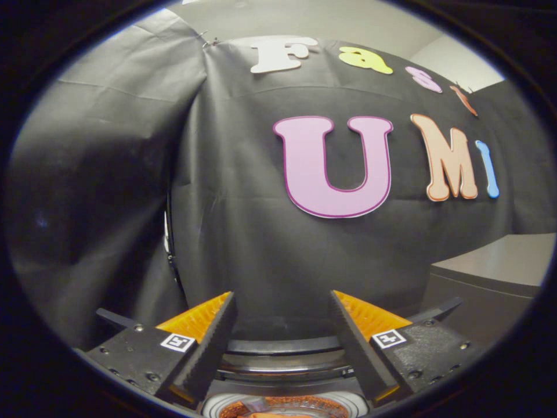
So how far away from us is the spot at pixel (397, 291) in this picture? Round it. Approx. 13 in
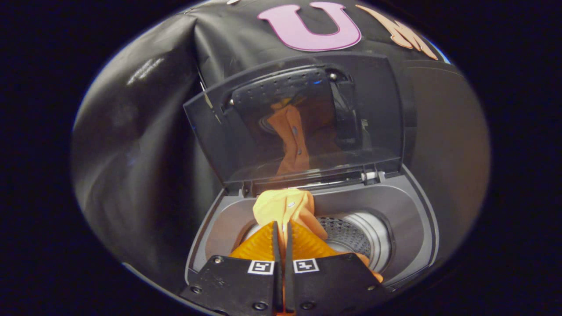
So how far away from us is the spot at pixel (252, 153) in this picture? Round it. Approx. 10 in
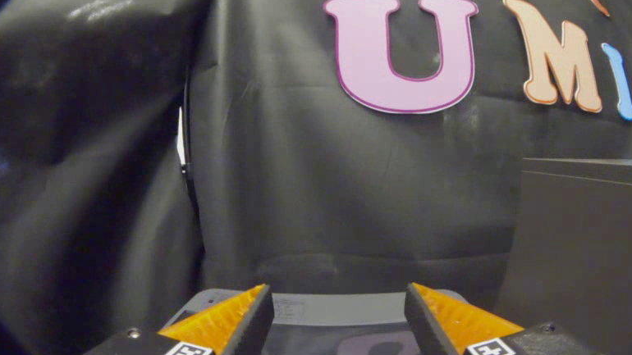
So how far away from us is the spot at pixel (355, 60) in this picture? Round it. Approx. 13 in
